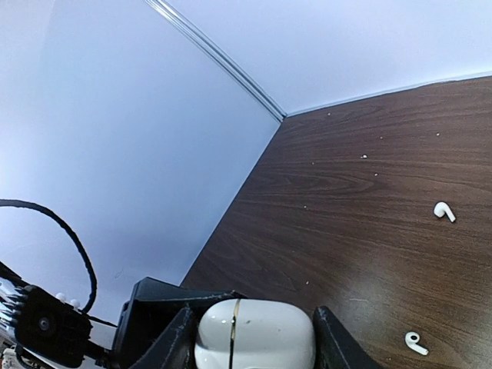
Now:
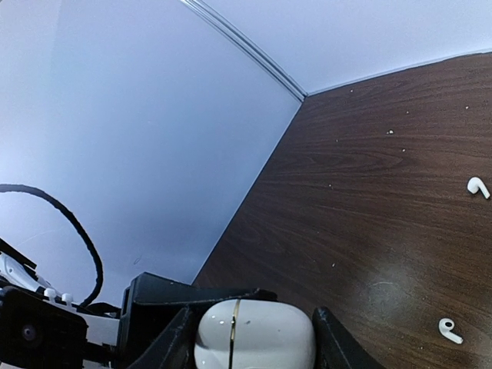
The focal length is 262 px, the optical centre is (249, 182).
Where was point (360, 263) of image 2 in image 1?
[333, 281]
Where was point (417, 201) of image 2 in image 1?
[387, 223]
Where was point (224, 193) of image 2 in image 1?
[203, 210]
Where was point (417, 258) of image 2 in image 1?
[385, 277]
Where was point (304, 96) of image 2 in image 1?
[283, 116]
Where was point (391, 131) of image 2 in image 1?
[365, 156]
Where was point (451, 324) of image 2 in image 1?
[416, 337]
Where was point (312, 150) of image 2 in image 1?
[289, 171]
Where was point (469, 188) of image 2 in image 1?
[435, 212]
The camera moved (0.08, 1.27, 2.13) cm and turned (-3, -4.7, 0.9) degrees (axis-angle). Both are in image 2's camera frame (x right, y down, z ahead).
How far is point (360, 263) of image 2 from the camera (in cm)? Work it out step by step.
Match in image 1: (333, 281)
Lens distortion: too large to triangulate
Depth ≈ 30.5 cm
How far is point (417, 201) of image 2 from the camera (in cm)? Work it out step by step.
Match in image 1: (387, 223)
Lens distortion: too large to triangulate
Depth ≈ 28.5 cm
